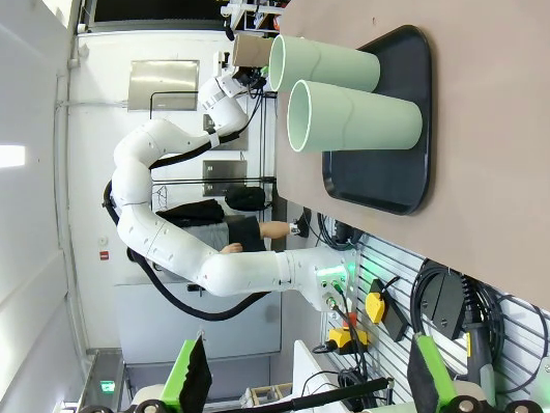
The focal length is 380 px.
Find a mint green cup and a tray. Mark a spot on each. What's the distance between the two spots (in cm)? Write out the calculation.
Mint green cup: at (329, 117), depth ≈ 40.5 cm
Tray: at (384, 180), depth ≈ 55.4 cm
Offset across the image ≈ 10.6 cm
Depth offset = 55.4 − 40.5 = 14.9 cm
Total distance = √(offset across the image² + depth offset²) = √(10.6² + 14.9²) = 18.3 cm
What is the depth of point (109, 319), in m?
4.247
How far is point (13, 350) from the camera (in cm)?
217.8
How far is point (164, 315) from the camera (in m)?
4.016
